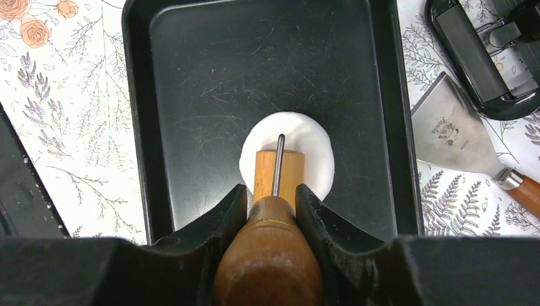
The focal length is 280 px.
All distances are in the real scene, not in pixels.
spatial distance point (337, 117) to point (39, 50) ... 0.295 meters
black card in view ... 0
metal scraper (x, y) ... (453, 137)
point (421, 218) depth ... 0.244 meters
